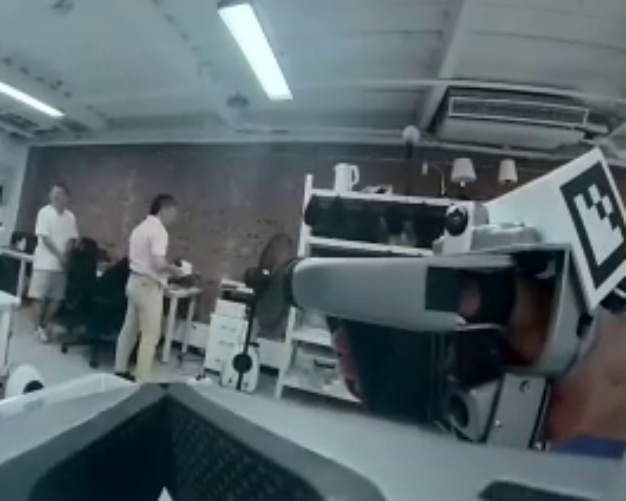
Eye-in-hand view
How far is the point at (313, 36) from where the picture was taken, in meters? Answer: 2.35
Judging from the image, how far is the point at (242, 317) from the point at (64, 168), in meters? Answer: 3.16
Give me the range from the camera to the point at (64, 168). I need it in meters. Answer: 3.80
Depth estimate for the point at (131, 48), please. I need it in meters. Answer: 2.33
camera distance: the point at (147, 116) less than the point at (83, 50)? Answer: no
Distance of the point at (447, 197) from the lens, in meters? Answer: 3.11
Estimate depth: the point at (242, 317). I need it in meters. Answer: 3.09
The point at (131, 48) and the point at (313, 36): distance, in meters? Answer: 1.46
